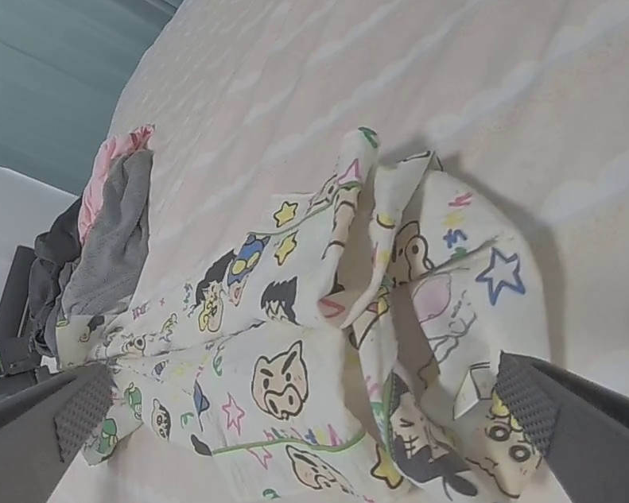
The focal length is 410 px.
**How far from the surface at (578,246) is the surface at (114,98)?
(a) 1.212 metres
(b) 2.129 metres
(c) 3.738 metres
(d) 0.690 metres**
b

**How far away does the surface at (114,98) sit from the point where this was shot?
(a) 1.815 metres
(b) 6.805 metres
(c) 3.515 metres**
a

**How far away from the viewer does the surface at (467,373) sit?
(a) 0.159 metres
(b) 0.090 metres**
a

